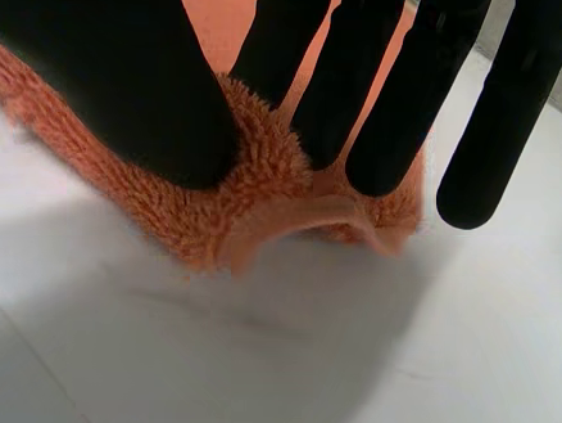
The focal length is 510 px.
Relative to the camera, the spot at (89,166) sits at a depth of 126 millimeters.
Relative to the camera, the spot at (10,373) sits at a depth of 89 millimeters.
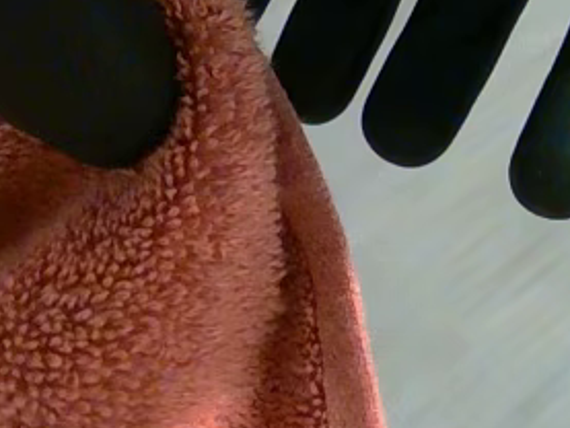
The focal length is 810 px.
Relative to the camera, the spot at (437,266) sits at a depth of 529 millimeters.
Relative to the camera, the spot at (556,342) sits at a depth of 518 millimeters.
